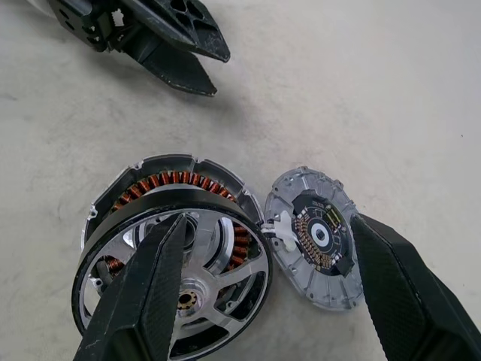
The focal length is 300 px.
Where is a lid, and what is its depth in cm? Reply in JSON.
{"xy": [310, 210], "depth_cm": 18.2}
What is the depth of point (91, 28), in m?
0.163
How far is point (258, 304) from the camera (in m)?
0.140
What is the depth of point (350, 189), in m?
0.215
